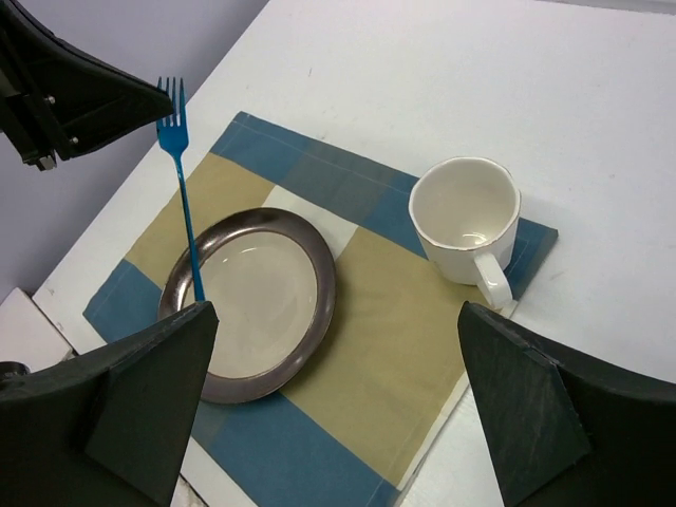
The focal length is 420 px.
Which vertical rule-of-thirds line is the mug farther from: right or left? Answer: left
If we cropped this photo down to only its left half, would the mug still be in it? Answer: no
